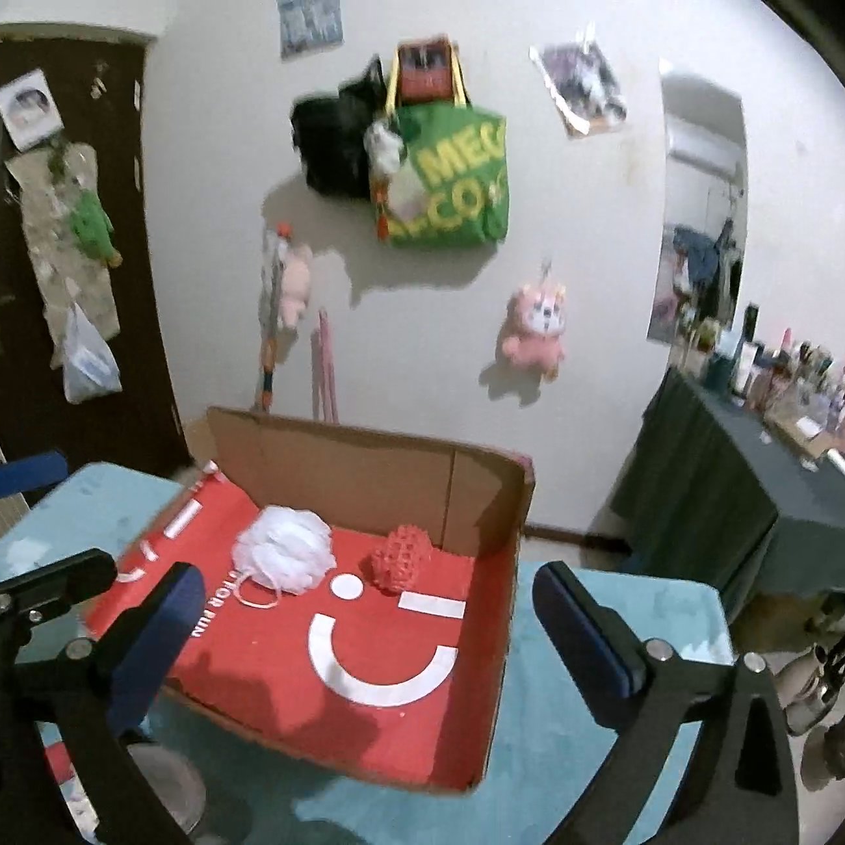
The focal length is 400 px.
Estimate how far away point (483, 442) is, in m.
1.26
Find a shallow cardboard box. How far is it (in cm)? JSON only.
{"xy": [375, 482], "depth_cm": 40.8}
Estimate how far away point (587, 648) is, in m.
0.07
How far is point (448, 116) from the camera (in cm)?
65.8
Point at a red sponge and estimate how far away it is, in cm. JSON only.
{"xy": [397, 561], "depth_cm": 35.0}
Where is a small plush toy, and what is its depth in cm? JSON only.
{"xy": [534, 341], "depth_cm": 94.8}
